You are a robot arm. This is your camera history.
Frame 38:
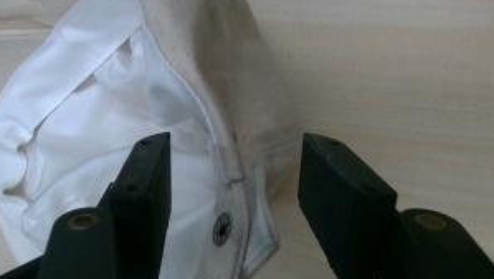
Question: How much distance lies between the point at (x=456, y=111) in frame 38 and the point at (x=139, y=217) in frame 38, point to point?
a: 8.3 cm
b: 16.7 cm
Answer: b

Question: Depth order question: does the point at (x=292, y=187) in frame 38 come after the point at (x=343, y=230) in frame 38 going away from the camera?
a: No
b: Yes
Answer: b

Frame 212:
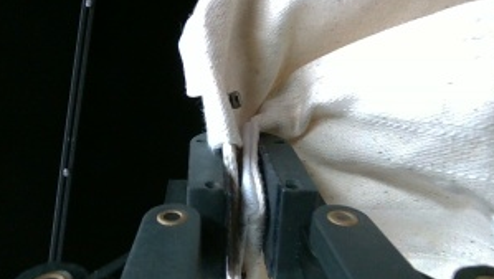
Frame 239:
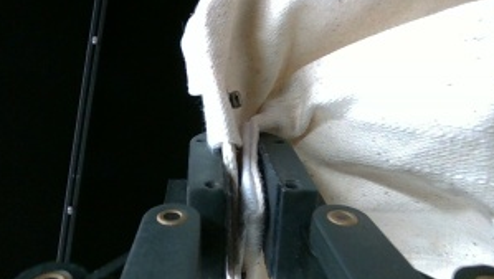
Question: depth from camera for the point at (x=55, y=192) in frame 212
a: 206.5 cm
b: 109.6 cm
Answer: b

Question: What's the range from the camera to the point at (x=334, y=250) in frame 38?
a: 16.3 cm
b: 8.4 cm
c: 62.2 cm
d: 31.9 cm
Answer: b

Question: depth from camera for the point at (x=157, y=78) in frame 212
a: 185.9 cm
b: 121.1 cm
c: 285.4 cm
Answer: b

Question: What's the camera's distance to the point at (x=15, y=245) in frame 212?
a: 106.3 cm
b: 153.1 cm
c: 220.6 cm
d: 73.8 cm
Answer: a

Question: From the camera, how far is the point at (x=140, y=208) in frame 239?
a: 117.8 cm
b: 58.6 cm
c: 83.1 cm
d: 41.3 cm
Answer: a

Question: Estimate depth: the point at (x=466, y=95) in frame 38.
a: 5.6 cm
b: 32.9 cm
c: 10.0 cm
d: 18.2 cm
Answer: d

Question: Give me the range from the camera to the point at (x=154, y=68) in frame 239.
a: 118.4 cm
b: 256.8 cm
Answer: a

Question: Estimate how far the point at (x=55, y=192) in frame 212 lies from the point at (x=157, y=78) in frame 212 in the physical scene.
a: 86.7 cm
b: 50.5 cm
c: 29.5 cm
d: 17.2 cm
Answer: b

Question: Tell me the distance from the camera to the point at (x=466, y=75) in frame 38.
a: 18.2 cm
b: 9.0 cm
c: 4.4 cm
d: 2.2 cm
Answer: a

